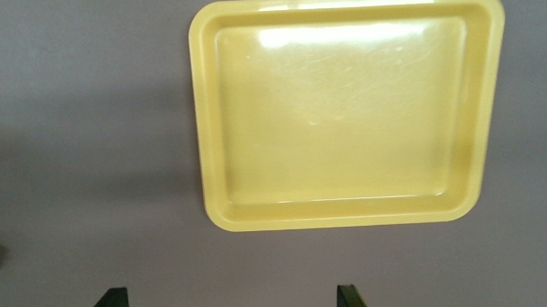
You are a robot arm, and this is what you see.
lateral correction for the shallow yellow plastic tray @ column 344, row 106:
right
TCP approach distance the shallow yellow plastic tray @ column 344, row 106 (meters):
0.268
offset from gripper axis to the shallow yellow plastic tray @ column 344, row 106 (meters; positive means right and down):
(0.118, -0.097)
